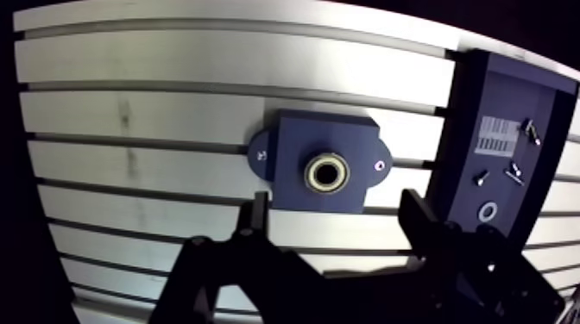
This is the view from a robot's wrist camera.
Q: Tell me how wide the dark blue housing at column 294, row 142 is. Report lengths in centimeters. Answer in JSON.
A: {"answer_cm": 7.9}
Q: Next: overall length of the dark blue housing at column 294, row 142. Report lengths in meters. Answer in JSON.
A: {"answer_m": 0.117}
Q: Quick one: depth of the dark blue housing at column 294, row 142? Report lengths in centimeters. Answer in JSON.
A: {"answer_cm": 23.9}
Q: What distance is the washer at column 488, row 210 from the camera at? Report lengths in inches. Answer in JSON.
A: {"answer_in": 11.4}
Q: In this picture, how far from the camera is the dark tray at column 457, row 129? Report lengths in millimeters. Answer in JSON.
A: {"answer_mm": 251}
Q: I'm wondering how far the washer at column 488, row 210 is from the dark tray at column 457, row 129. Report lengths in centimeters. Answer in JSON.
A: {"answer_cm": 10.8}
